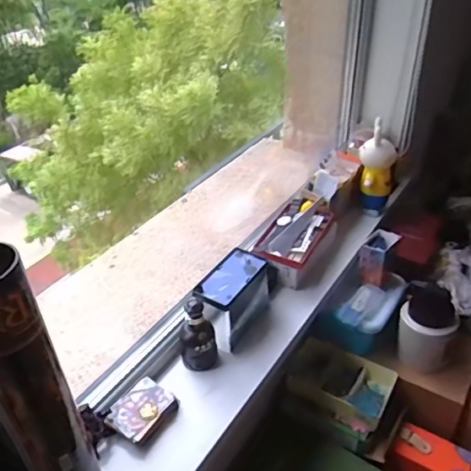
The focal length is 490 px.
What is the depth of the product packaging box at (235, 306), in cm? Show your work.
Edges: (267, 262), (214, 331)
Real size: about 15.6 cm
Apparent size = sqrt((267 - 214)^2 + (331 - 262)^2) = 87 px
Distance = focal length * real size / apparent size = 490 * 15.6 / 87 = 87.9 cm
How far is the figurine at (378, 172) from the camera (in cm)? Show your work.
Edges: (377, 117), (377, 216)
Real size: about 22.7 cm
Apparent size = 216 - 117 = 99 px
Distance = focal length * real size / apparent size = 490 * 22.7 / 99 = 112.4 cm
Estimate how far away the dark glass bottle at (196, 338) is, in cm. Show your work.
Edges: (189, 298), (202, 371)
Real size: about 12.2 cm
Apparent size = sqrt((202 - 189)^2 + (371 - 298)^2) = 74 px
Distance = focal length * real size / apparent size = 490 * 12.2 / 74 = 80.8 cm
